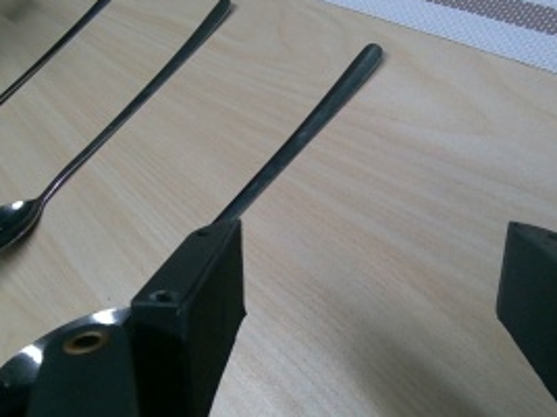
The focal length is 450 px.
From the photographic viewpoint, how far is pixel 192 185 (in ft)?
0.619

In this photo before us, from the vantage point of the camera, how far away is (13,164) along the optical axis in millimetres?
251

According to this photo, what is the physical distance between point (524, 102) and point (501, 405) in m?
0.095

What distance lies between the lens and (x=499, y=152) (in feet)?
0.450

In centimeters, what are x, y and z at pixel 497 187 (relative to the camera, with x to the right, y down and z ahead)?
(6.7, -0.6, 13.2)

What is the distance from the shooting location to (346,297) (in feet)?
0.453

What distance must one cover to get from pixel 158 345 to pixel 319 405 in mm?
74

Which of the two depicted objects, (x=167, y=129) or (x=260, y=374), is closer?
(x=260, y=374)

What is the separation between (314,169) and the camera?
0.166 metres

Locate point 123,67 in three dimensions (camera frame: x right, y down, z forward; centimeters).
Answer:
(-8.1, -7.5, 25.1)

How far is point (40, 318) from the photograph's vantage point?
0.191 metres

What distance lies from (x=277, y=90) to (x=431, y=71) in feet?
0.210

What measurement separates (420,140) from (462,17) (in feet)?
0.186

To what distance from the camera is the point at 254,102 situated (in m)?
0.195

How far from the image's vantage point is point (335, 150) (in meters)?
0.165

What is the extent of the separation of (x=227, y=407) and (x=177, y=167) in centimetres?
10.2

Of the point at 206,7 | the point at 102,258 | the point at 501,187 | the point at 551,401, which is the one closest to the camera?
the point at 551,401

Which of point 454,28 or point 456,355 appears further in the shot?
point 454,28

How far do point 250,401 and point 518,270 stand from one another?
8.9 cm

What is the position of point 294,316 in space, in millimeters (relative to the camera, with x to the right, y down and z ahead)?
(5, 34, 143)

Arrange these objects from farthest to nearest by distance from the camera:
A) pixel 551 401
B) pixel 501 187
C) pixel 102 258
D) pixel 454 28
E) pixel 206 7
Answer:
1. pixel 206 7
2. pixel 102 258
3. pixel 454 28
4. pixel 501 187
5. pixel 551 401

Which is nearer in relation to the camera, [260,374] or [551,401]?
[551,401]

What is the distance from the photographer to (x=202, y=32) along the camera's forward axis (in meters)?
0.234
